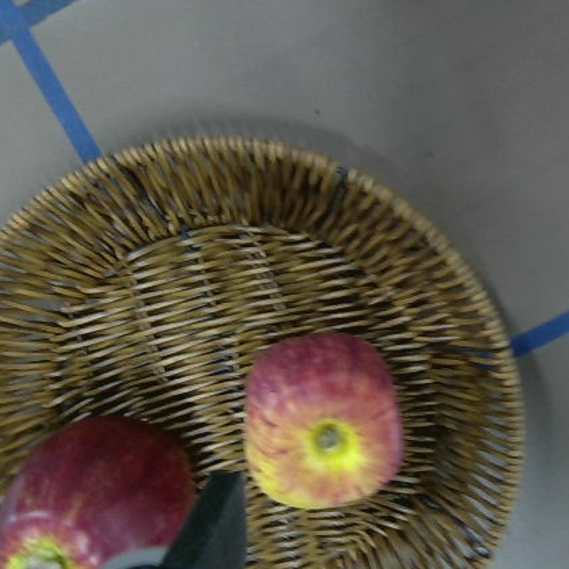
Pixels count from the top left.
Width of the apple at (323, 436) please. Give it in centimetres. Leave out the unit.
7
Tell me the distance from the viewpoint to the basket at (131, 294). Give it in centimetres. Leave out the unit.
30
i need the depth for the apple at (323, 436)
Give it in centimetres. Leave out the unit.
27
